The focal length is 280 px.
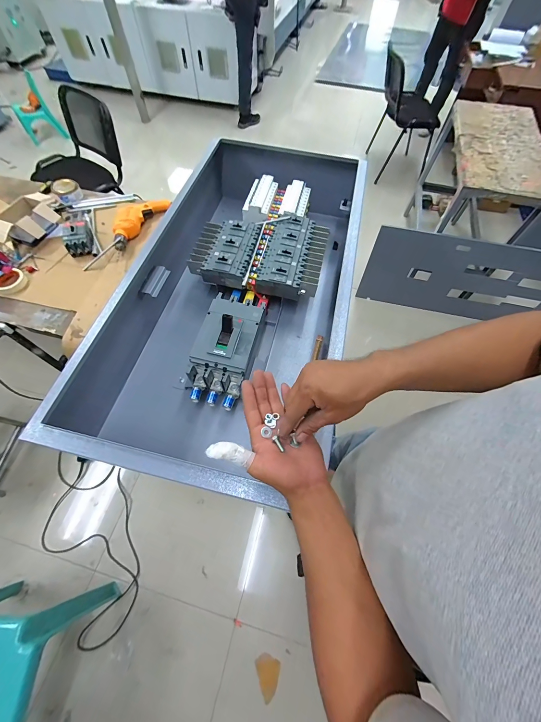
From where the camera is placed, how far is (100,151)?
1.778m

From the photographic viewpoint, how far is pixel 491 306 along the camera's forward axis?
65.79 inches

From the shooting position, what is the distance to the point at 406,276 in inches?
64.82

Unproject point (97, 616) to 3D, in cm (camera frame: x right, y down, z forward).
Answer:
(-66.0, 97.3, 106.2)

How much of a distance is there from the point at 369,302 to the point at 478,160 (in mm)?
829

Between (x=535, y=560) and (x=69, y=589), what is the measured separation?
154.2 cm

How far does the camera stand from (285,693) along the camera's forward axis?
1.060 m

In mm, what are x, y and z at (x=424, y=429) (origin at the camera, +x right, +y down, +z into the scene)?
(183, 82, 331)

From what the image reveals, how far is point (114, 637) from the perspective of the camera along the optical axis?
3.470 feet

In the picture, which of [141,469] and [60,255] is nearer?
[141,469]

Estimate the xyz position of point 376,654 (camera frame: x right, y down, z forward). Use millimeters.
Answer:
(106, 293, 279)

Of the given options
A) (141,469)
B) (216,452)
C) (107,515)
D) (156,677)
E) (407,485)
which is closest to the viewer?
(407,485)

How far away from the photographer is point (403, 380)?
333mm

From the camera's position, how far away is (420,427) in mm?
342

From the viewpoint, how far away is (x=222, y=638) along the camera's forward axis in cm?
109.0

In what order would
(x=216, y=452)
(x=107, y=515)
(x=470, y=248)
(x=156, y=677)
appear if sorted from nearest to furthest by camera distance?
(x=216, y=452) < (x=156, y=677) < (x=107, y=515) < (x=470, y=248)

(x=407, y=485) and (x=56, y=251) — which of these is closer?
(x=407, y=485)

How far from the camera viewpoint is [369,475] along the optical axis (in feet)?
1.173

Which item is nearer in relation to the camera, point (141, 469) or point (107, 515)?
point (141, 469)

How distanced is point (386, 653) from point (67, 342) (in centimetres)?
102.9

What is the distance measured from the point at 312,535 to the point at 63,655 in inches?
55.59

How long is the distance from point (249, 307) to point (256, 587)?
1.164m

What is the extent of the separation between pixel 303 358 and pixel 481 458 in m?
0.636
